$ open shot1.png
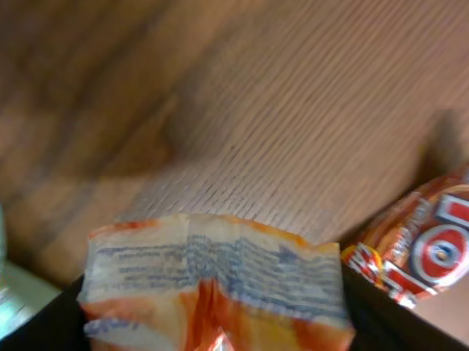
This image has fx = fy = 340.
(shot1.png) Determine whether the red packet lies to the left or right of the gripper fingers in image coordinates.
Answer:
right
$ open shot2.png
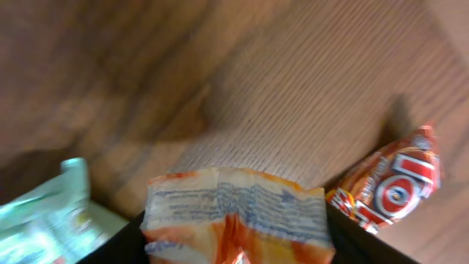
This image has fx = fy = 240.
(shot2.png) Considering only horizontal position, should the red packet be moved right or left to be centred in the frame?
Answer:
left
